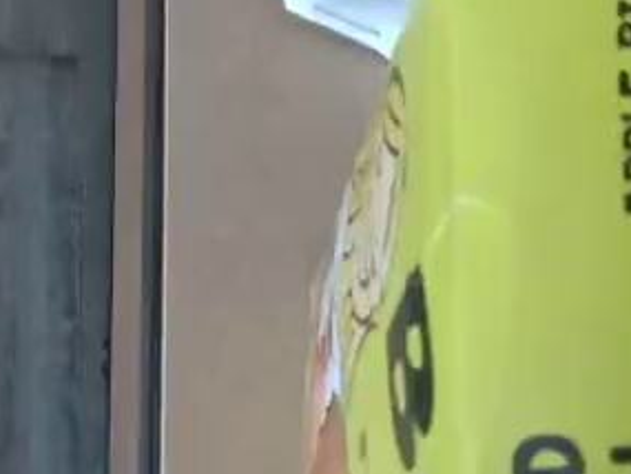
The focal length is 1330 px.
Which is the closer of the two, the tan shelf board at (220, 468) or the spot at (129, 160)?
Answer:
The tan shelf board at (220, 468) is nearer the lens.
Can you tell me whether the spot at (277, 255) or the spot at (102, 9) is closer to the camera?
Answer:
The closer one is the spot at (277, 255).
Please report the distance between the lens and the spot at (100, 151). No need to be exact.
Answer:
It's 106 cm away.
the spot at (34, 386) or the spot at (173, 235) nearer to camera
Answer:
The nearer one is the spot at (173, 235).
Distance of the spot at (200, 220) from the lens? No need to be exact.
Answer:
The camera is 29 cm from the spot at (200, 220).
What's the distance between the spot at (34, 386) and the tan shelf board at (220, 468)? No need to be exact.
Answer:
The distance is about 74 cm.
